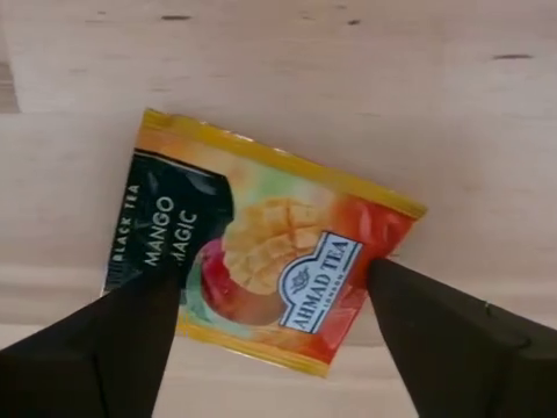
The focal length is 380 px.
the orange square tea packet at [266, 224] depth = 9.9 centimeters
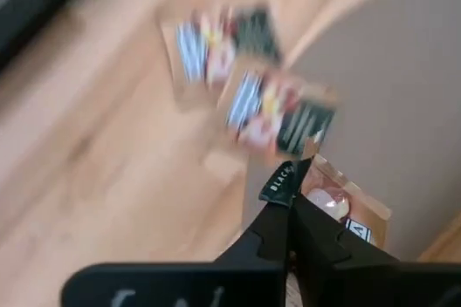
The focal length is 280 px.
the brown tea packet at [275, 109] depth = 18.9 centimeters
